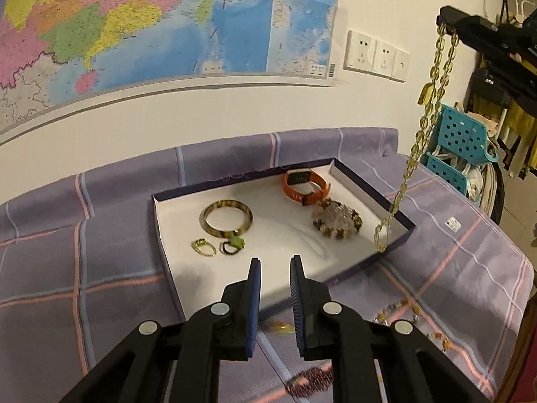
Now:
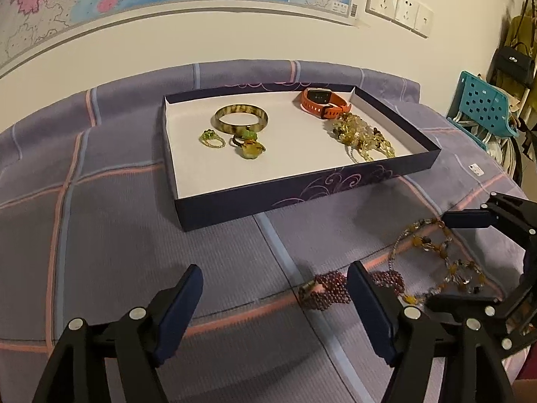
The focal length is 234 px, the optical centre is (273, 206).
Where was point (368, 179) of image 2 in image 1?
[347, 276]
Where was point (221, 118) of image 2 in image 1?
[209, 219]
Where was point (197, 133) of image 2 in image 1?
[189, 238]
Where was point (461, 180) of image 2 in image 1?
[434, 244]
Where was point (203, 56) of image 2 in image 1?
[185, 138]
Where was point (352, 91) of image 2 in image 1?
[331, 164]
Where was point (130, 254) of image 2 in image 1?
hidden
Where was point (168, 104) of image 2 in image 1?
[157, 202]
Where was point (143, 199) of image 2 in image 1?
[153, 313]
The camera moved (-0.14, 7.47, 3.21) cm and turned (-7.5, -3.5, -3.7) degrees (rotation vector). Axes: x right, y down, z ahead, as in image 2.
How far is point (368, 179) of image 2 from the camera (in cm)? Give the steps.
Match in image 1: (347, 276)
Lens distortion: too large to triangulate
Estimated depth ≈ 20.3 cm
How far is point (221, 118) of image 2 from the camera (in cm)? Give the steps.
Match in image 1: (209, 219)
Lens distortion: too large to triangulate
Estimated depth ≈ 26.1 cm
